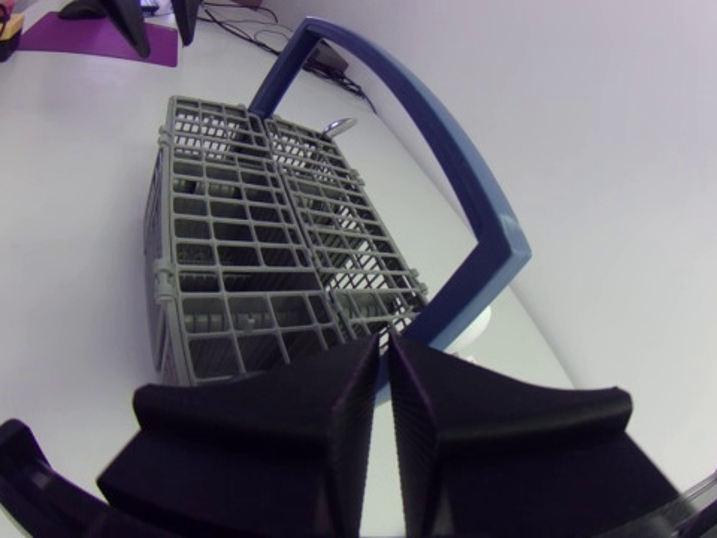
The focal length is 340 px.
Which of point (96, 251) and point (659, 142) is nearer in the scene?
point (96, 251)

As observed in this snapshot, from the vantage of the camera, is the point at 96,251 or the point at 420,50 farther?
the point at 420,50

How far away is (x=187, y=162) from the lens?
169 mm

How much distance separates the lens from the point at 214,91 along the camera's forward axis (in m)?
0.469

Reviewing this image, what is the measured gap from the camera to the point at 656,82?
14.28 inches

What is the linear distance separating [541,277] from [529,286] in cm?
3.1

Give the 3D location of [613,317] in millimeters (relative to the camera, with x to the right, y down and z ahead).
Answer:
(449, 94, 477)

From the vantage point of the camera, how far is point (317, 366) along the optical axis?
71mm

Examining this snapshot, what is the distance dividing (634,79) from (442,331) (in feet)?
2.167

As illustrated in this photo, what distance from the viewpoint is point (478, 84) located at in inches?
25.41

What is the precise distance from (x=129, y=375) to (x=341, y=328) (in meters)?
0.154

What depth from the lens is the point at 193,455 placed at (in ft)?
0.123

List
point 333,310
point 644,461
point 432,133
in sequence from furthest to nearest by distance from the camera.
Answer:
point 333,310
point 432,133
point 644,461

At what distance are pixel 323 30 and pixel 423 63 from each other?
731 mm

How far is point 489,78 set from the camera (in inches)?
24.62

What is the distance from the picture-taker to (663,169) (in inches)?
15.23

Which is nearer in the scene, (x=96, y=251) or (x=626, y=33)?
(x=96, y=251)

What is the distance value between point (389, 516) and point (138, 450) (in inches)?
9.75

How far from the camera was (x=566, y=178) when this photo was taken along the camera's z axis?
53.0 cm

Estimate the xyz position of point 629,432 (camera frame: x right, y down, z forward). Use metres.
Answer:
(0.501, 0.324, 0.434)

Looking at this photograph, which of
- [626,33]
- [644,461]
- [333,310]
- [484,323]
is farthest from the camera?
[626,33]

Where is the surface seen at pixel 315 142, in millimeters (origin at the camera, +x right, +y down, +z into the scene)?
(-35, -100, 258)

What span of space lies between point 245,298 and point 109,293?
15.1 centimetres
